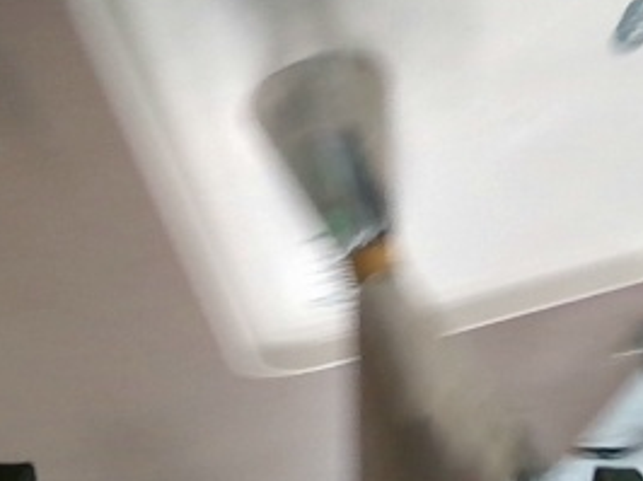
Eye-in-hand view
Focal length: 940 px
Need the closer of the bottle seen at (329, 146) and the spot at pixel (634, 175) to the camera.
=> The bottle seen at (329, 146)
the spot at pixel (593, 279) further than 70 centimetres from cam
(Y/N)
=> N
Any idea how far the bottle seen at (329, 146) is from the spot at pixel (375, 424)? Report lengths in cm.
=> About 7 centimetres
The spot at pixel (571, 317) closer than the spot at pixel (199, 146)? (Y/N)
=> N
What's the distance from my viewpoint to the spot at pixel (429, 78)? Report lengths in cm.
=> About 25 centimetres
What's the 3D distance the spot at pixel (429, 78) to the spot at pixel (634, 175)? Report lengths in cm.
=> About 13 centimetres
